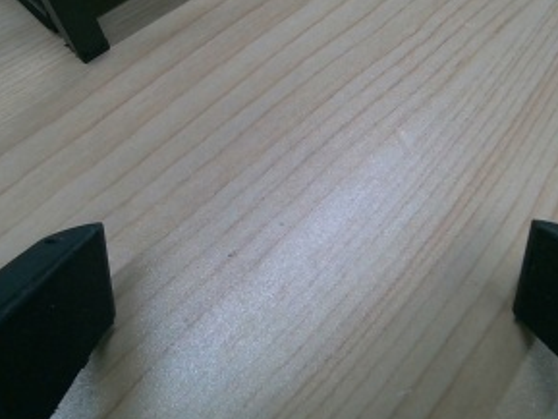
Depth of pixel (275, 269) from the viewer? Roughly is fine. roughly 14 centimetres
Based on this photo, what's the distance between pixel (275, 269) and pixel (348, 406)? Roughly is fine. roughly 5 centimetres
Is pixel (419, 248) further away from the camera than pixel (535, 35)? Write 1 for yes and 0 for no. 0
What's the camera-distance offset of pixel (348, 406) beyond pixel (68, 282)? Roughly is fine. roughly 4 centimetres
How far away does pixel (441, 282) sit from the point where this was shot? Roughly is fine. roughly 14 centimetres
